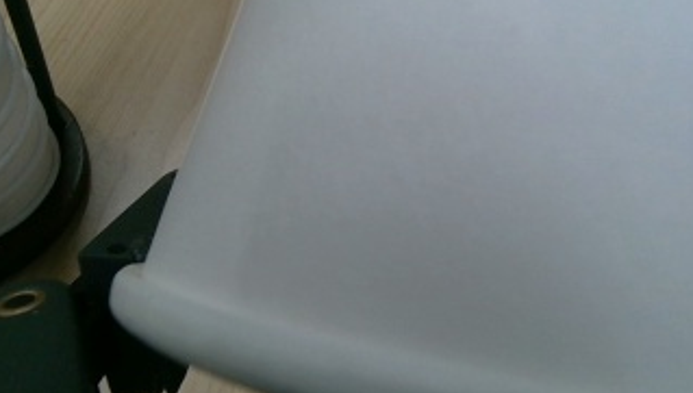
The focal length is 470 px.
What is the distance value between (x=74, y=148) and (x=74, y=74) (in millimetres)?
55

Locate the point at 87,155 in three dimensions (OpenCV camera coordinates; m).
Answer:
(-0.114, -0.018, 0.210)

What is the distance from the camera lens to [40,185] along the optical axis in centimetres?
18.2

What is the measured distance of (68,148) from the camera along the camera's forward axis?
20.1cm

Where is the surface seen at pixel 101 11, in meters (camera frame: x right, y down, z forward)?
(-0.135, -0.102, 0.259)

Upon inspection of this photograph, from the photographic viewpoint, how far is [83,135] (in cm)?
21.0

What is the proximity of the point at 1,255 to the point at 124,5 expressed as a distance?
0.516ft

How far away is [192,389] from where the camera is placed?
17.5 centimetres

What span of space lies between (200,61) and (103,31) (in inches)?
2.11

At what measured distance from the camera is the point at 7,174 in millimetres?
163

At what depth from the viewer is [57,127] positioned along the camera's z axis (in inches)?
7.89

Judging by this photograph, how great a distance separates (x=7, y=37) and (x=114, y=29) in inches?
4.17

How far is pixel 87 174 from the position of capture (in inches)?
8.11

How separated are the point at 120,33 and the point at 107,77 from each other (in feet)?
0.106

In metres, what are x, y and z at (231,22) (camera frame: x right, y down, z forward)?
(-0.067, -0.102, 0.274)

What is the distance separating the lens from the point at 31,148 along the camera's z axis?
17.1cm

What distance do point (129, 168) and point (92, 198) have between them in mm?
20

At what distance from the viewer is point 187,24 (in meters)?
0.267

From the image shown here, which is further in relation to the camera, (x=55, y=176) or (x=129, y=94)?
(x=129, y=94)
